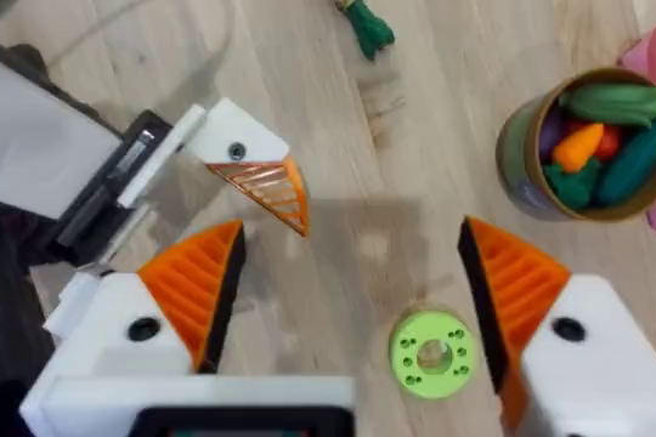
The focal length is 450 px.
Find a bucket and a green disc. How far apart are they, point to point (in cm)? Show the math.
Bucket: at (525, 182), depth ~ 41.7 cm
Green disc: at (433, 380), depth ~ 45.8 cm
Difference in the image plane ~ 21.6 cm
Depth difference = 45.8 - 41.7 = 4.1 cm
Distance = sqrt(difference in the image plane**2 + depth difference**2) = sqrt(21.6**2 + 4.1**2) = 22.0 cm
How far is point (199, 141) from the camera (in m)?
0.266
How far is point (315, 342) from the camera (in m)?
0.466
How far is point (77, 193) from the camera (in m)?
0.240
